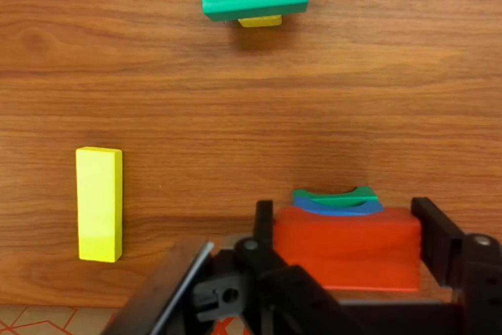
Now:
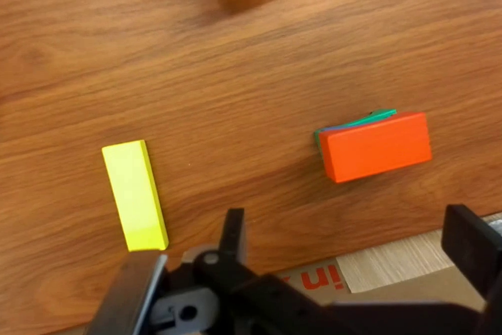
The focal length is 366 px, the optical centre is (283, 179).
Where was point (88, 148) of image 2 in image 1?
[66, 143]
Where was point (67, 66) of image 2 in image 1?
[65, 58]
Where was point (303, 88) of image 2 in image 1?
[293, 144]
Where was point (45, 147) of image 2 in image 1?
[25, 130]
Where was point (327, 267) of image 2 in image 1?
hidden
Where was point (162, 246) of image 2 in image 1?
[112, 257]
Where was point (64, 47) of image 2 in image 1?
[66, 39]
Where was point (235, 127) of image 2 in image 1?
[215, 162]
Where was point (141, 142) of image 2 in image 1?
[117, 152]
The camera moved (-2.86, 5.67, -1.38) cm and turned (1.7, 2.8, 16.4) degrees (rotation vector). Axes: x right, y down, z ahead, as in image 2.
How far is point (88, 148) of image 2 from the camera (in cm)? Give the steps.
Match in image 1: (66, 143)
Lens distortion: small
Without the rotation = (66, 143) rotated by (-1.7, -2.8, -16.4) degrees = (41, 220)
Disparity in y = 220 - 148 = 72 px
Pixels from centre = 220 - 179 = 41 px
Depth = (focal length · move down - pixels from centre · move ahead) / disparity = (366 · 5.67 - 41 · (-1.38)) / 72 = (2075.22 - (-56.58)) / 72 = 2131.8 / 72 = 29.6 cm
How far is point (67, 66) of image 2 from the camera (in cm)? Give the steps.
Match in image 1: (65, 58)
Lens distortion: small
Without the rotation = (65, 58) rotated by (-1.7, -2.8, -16.4) degrees = (17, 137)
Disparity in y = 137 - 66 = 71 px
Pixels from centre = 137 - 179 = -42 px
Depth = (focal length · move down - pixels from centre · move ahead) / disparity = (366 · 5.67 - (-42) · (-1.38)) / 71 = (2075.22 - 57.96) / 71 = 2017.26 / 71 = 28.4 cm
